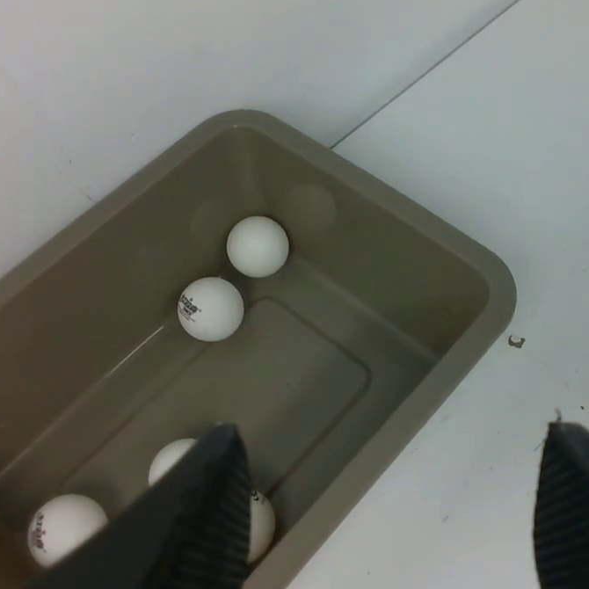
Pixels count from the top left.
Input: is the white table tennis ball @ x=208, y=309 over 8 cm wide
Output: no
